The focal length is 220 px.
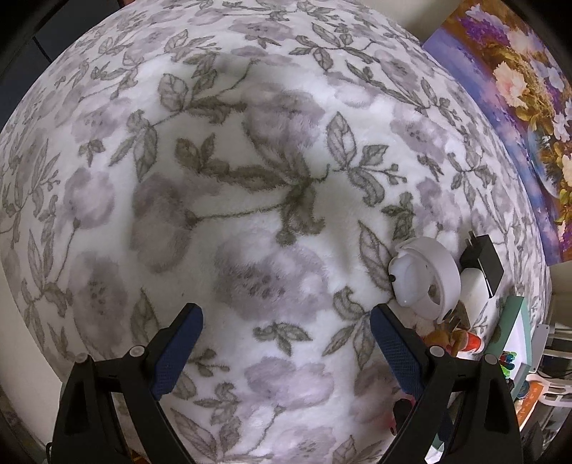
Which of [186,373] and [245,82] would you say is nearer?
[186,373]

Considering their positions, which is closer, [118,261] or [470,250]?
[118,261]

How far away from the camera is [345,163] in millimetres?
148

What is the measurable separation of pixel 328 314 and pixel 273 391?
0.218 ft

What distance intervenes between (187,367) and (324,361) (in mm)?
92

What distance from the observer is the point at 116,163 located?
0.119 metres

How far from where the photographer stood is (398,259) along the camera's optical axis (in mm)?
139

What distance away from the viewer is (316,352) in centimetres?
13.4

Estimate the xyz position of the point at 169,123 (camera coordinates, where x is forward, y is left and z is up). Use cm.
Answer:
(12.8, 8.5, 9.0)

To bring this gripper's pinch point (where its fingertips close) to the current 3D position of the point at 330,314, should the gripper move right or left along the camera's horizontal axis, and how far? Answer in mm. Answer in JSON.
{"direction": "right", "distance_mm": 30}

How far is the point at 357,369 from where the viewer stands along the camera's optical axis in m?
0.138

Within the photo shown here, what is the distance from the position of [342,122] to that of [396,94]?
0.095 meters

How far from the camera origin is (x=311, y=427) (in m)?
0.128

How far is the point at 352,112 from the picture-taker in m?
0.153

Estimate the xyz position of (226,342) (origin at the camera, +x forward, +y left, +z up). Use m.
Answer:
(0.125, 0.037, -0.061)

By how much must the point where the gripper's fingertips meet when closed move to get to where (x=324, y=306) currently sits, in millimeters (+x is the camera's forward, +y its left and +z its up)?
(7, -25, -5)

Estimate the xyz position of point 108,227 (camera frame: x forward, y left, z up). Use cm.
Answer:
(11.6, 12.3, 1.3)

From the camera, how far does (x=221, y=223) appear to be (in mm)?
130

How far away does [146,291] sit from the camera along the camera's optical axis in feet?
0.389

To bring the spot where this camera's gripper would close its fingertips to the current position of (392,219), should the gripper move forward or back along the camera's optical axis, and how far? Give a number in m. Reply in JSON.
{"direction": "forward", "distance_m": 0.020}

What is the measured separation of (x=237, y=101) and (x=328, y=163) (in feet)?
0.276

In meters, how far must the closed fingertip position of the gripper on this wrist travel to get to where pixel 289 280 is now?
0.014

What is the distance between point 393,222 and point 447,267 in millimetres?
59

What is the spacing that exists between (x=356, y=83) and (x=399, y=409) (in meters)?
0.297

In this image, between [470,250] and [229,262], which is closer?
[229,262]
